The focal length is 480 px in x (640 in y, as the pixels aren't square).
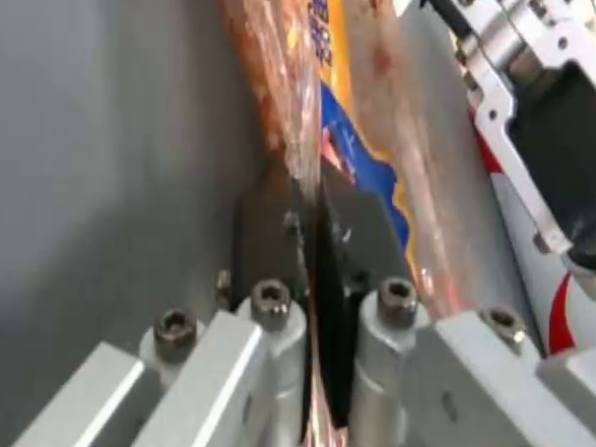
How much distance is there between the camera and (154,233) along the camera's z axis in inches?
4.24

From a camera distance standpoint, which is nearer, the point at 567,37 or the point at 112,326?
the point at 112,326

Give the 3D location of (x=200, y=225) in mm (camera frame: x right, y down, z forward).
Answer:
(-25, 0, 121)

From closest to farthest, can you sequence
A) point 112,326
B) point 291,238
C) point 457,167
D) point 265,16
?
point 112,326 → point 291,238 → point 265,16 → point 457,167

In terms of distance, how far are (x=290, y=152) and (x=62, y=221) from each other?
0.066 metres

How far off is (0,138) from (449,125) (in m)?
0.376

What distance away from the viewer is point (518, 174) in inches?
6.67

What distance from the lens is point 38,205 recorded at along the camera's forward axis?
0.085 metres

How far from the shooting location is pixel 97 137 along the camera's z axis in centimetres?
10.1

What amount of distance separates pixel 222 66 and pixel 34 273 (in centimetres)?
8.5

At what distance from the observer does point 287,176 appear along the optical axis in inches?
5.16

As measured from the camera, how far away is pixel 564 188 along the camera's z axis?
6.29 inches

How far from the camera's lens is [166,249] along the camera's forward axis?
0.110 metres

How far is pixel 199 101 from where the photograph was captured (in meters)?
0.135

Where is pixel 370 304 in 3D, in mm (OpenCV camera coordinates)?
(14, 12, 100)

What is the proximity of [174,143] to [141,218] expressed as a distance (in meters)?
0.022

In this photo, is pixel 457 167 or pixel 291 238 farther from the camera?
pixel 457 167

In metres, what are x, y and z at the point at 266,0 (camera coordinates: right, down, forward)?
(-0.010, -0.052, 0.147)

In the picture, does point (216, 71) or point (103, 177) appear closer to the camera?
point (103, 177)

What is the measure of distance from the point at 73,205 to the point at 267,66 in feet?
0.235

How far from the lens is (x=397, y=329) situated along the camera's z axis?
0.315 ft

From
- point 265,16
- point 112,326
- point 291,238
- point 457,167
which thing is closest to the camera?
point 112,326
